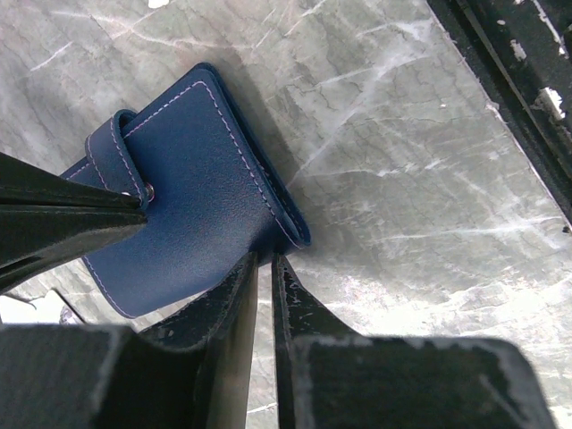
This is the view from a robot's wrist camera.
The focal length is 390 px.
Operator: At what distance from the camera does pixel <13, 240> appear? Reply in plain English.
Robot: Around 4.1 inches.
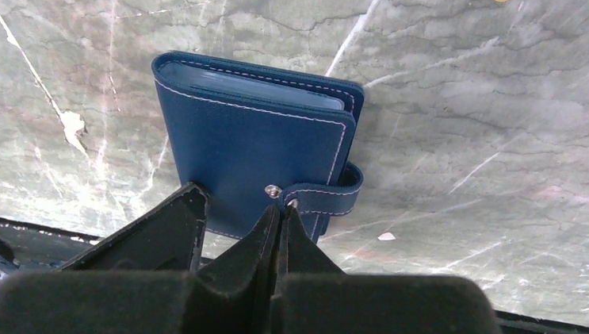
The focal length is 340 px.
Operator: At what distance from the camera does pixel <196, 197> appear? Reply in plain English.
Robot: Around 6.3 inches.
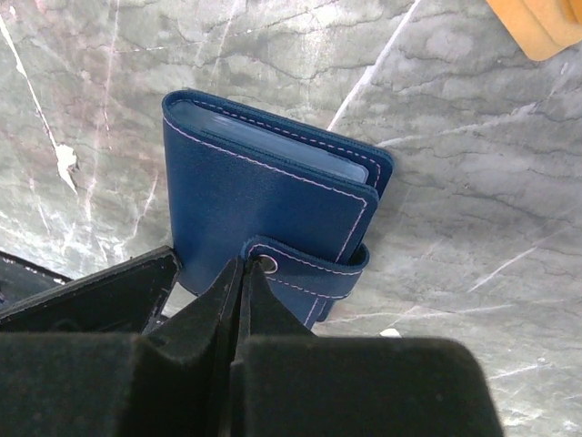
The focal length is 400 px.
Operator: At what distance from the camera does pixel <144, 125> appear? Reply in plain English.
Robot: Around 5.9 inches.
